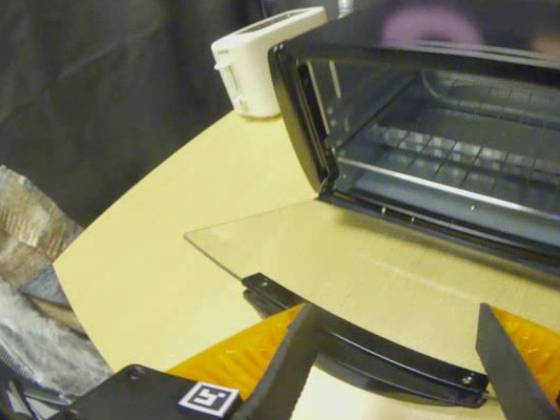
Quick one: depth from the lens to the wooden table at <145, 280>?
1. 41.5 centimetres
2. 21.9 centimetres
1. 41.5 centimetres
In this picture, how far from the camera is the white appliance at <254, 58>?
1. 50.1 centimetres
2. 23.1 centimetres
1. 50.1 centimetres
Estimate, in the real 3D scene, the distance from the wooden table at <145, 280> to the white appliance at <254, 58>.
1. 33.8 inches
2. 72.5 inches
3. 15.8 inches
3. 15.8 inches
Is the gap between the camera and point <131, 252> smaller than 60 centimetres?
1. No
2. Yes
2. Yes
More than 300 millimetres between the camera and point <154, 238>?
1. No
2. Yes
2. Yes
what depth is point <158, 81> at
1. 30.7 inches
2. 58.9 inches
1. 30.7 inches
